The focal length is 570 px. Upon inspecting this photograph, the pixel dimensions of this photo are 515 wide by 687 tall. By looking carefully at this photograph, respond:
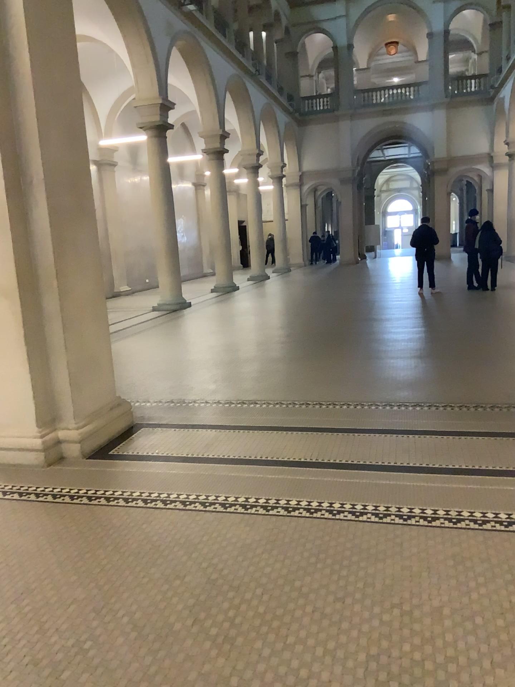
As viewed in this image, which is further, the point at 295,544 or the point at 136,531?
the point at 136,531

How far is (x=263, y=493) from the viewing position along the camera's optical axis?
345 centimetres

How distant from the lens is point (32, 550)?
2953mm

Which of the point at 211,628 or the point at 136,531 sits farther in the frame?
the point at 136,531

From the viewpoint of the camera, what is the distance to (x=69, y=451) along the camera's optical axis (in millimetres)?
4246

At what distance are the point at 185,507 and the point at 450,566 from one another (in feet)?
4.94

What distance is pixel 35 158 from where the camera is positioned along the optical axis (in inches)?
157

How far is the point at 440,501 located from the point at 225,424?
204 centimetres

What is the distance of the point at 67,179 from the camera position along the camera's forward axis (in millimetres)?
4188

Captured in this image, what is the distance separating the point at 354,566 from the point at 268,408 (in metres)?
2.42

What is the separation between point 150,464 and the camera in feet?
13.3

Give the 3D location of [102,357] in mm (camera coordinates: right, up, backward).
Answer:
(-1294, -176, -4766)

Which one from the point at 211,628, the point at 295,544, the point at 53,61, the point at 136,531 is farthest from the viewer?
the point at 53,61

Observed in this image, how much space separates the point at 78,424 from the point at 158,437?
631 millimetres

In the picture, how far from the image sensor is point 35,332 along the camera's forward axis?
412 centimetres

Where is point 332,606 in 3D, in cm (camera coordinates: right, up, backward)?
(32, -112, -236)

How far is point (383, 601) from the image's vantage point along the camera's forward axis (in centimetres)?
237

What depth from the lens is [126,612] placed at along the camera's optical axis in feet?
7.86

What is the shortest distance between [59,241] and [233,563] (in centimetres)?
263

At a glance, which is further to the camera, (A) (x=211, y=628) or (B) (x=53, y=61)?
(B) (x=53, y=61)

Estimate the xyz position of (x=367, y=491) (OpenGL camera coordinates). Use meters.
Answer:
(0.66, -0.92, -3.38)

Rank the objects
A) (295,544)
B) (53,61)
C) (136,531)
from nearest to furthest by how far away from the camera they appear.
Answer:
1. (295,544)
2. (136,531)
3. (53,61)

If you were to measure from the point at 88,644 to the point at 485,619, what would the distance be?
155 cm
